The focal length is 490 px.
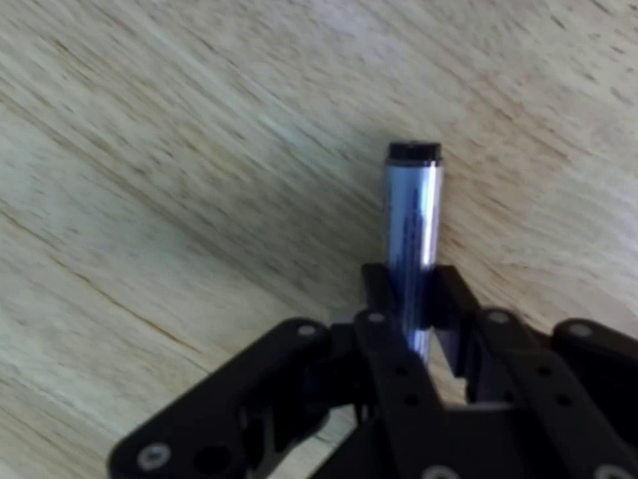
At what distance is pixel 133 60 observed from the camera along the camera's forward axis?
0.16 m

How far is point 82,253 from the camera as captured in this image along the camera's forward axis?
7.19 inches

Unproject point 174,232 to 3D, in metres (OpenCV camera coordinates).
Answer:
(-0.053, -0.003, 0.179)

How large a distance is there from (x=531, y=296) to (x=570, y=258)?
19mm

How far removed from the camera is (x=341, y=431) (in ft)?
0.64

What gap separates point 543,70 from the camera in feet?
0.52

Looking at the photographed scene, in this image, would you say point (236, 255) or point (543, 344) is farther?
point (236, 255)

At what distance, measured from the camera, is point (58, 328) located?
19.1 cm

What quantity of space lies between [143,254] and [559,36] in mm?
160

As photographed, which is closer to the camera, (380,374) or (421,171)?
(380,374)

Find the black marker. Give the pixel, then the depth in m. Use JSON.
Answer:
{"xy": [413, 205], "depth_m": 0.153}

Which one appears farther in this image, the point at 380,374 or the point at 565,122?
the point at 565,122

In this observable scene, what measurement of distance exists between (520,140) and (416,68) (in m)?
0.04

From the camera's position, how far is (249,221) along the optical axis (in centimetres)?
17.6

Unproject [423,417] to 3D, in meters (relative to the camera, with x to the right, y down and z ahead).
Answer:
(0.018, 0.031, 0.084)

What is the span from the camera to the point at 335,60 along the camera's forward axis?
0.526 feet

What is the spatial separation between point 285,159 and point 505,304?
9.6 centimetres

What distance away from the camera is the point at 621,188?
0.17 meters
